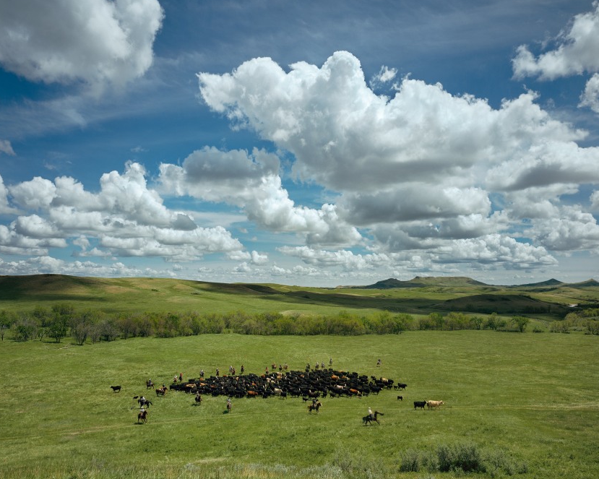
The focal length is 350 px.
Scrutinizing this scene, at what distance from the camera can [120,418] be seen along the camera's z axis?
37.4m

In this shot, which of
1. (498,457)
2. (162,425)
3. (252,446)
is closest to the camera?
(498,457)

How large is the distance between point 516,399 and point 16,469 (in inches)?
1853

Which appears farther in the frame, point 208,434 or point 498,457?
point 208,434

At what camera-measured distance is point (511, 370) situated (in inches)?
2296

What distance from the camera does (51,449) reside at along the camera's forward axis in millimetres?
28288

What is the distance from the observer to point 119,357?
221ft

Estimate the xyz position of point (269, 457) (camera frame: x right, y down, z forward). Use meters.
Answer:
(-2.30, 16.69, 26.41)

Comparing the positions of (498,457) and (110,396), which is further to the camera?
(110,396)

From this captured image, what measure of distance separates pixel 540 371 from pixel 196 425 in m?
53.6

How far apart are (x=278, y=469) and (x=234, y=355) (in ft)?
189

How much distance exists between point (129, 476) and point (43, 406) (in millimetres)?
38558

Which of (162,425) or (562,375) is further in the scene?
(562,375)

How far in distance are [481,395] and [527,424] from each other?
12.2 metres

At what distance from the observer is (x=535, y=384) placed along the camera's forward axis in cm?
4869

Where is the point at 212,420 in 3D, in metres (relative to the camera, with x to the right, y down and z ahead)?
(-9.50, 19.80, 37.66)

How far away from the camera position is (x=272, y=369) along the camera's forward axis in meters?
62.6

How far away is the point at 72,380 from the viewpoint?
51118mm

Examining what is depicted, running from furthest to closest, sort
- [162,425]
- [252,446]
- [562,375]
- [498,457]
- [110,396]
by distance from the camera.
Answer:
[562,375]
[110,396]
[162,425]
[252,446]
[498,457]

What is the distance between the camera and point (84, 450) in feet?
91.9

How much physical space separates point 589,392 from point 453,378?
1569 centimetres

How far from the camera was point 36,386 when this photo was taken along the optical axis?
47.2 meters

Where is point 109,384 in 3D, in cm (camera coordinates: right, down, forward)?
(-2800, 2150, 5034)
